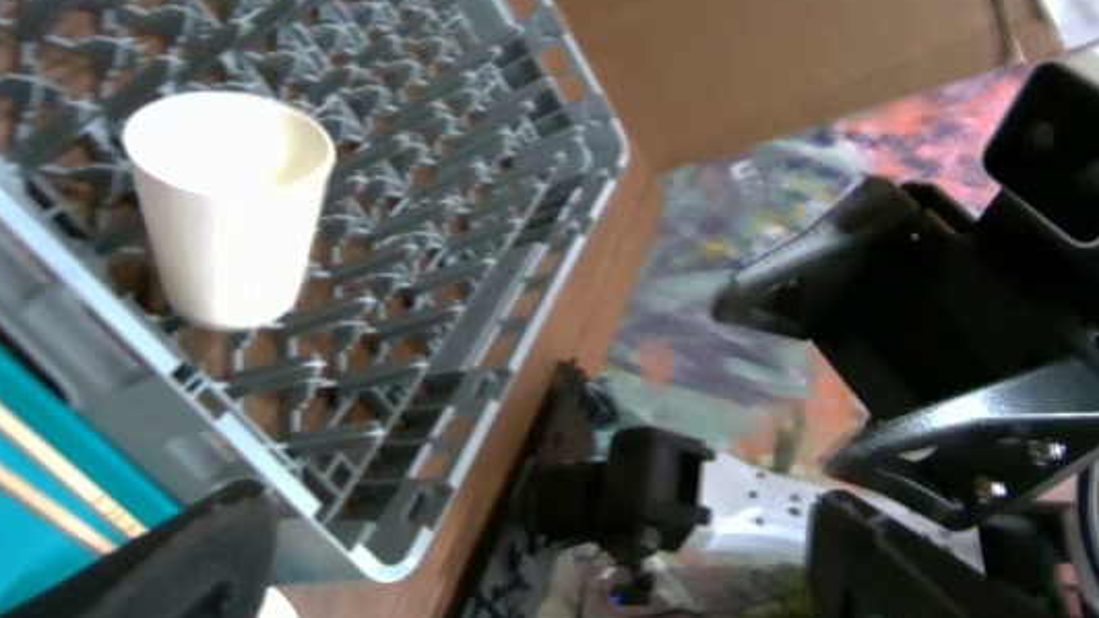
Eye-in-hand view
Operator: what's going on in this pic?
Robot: A wrist or gripper camera looks down at a grey plastic rack with a white cup in it, with black gripper or robot parts in view and a colourful patterned surface beyond.
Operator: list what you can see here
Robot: A white cup, a grey plastic rack, a wooden surface, a pair of light-coloured sticks on something teal, black mechanical parts and a multicoloured patterned surface.
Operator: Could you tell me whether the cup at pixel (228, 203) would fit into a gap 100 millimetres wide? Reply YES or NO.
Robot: YES
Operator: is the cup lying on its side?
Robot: No, it's upright.
